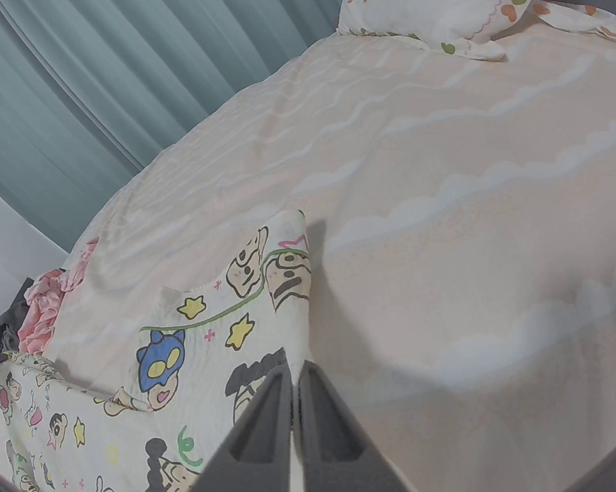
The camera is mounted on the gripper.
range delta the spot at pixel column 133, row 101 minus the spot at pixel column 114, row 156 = -21.5 centimetres
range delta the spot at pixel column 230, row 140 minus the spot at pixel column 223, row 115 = -28.0 centimetres
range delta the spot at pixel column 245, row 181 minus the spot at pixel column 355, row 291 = 14.2 centimetres
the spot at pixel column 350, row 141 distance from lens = 20.5 centimetres
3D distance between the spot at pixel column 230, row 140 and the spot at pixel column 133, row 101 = 113.5 centimetres
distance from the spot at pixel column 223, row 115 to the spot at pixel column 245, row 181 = 59.8 centimetres
